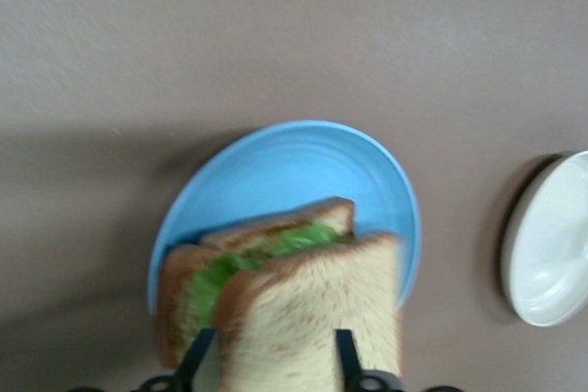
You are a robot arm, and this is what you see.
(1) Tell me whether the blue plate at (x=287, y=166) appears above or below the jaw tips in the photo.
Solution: Above
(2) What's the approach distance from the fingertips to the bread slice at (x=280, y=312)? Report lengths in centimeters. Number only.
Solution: 1.2
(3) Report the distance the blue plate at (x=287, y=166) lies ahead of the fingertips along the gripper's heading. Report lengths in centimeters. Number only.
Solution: 11.0
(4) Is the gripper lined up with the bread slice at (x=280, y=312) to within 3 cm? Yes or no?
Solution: Yes
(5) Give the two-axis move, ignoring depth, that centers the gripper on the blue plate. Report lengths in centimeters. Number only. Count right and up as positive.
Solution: (0.1, 7.5)
